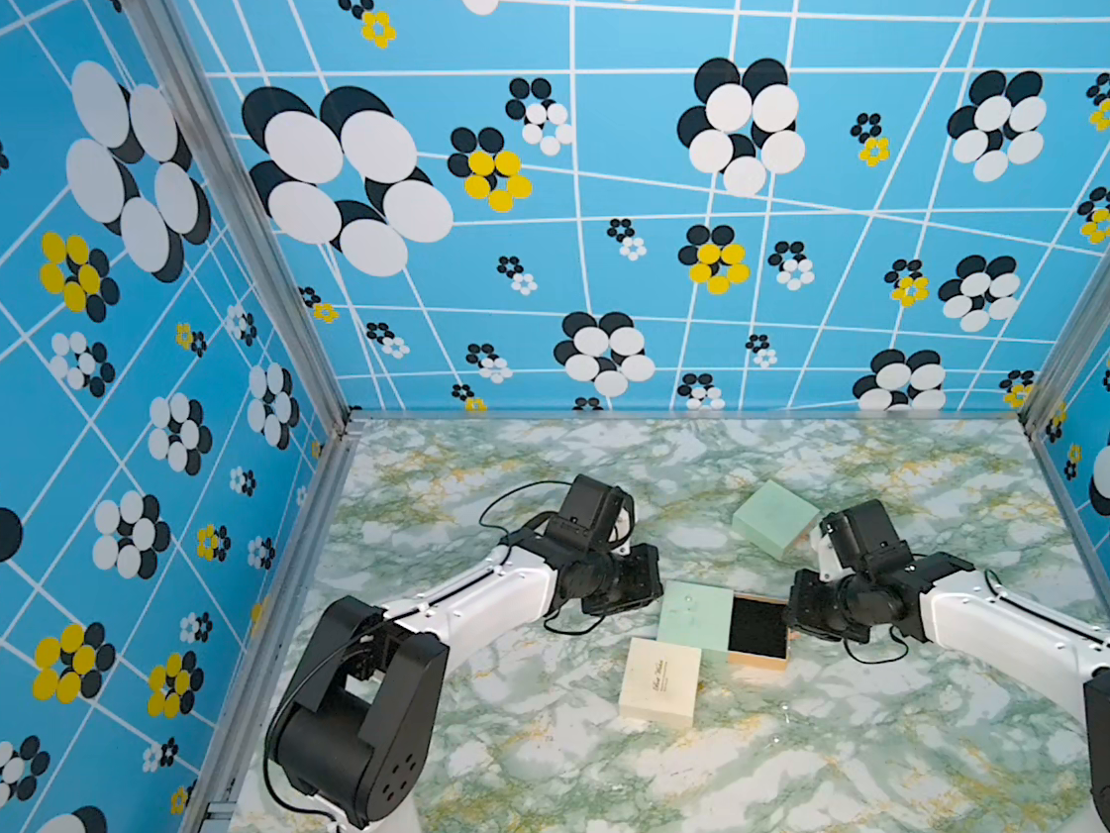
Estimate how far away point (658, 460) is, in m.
1.169
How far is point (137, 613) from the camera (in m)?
0.801
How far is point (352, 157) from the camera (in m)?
0.927
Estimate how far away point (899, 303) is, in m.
1.111
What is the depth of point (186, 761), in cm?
86.9
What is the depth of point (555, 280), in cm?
107.7
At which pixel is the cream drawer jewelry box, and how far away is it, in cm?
(658, 680), 89.4 cm
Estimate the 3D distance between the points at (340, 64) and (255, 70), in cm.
10.5
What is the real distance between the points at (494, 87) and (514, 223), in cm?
17.3
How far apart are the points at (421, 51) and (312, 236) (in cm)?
30.5
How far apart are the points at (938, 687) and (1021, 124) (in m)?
0.709
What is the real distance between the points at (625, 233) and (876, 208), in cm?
34.4
